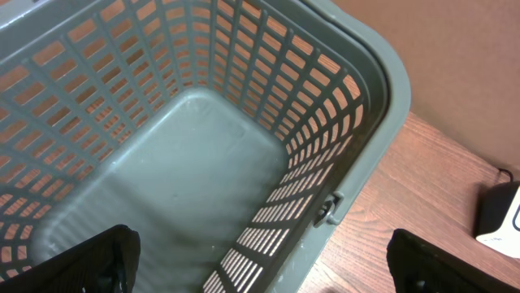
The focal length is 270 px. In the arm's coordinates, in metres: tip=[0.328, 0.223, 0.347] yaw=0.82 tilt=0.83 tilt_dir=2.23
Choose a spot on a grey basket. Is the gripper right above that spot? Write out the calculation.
Grey basket: pixel (203, 115)
Spot straight below the gripper: (221, 245)
Offset right in the image ~ -0.044 m
Offset up in the image ~ 0.214 m
Image right, in the arm's axes = (cos(yaw), sin(yaw)) = (cos(0.82), sin(0.82)) = (0.682, 0.731)
Image up, in the arm's axes = (-sin(yaw), cos(yaw)) = (-0.731, 0.682)
Move = offset right * image right + offset up * image up = -0.044 * (0.682, 0.731) + 0.214 * (-0.731, 0.682) = (-0.186, 0.114) m
New position = tip + move = (0.328, 0.223) + (-0.186, 0.114) = (0.142, 0.337) m
Distance to move = sqrt((-0.186)**2 + 0.114**2) = 0.218 m
Lined up (within 0.02 m)? 0.218 >= 0.02, so no
